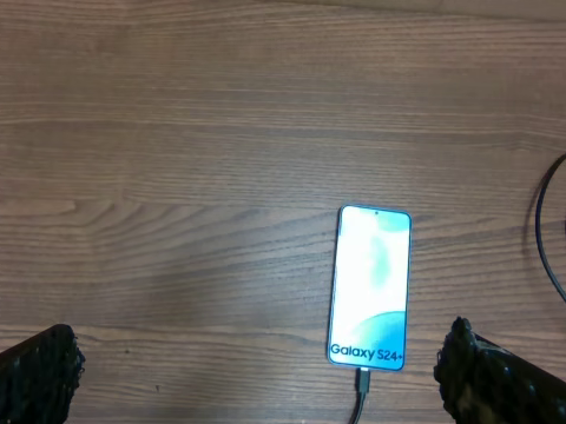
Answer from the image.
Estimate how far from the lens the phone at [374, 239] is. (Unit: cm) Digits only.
39.3

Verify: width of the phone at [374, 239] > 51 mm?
yes

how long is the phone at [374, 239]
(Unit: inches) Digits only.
6.2

